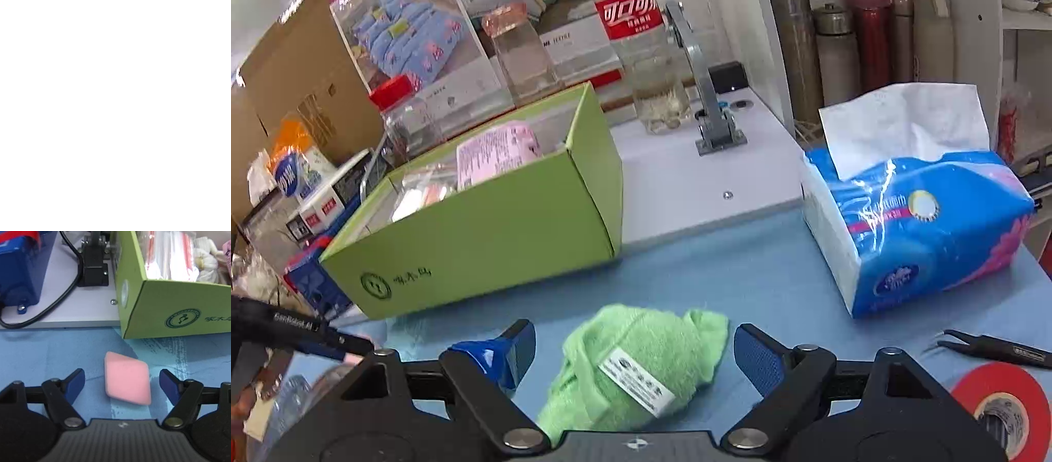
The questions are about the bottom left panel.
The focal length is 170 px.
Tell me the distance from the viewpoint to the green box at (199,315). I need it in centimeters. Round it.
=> 15cm
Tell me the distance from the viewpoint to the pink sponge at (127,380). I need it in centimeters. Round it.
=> 16cm
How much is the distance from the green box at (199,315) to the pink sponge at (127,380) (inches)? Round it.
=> 4in
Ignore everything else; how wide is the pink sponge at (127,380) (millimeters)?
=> 43mm
